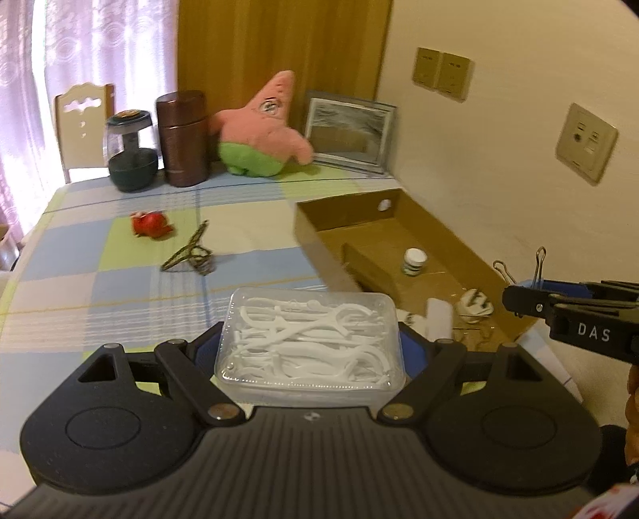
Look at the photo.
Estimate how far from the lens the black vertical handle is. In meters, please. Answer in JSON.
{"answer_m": null}
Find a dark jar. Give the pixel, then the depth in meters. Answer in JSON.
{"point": [130, 160], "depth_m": 0.524}
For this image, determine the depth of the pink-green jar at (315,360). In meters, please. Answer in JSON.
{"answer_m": null}
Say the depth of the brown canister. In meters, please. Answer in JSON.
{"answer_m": 0.525}
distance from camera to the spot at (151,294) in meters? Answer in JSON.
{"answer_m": 0.367}
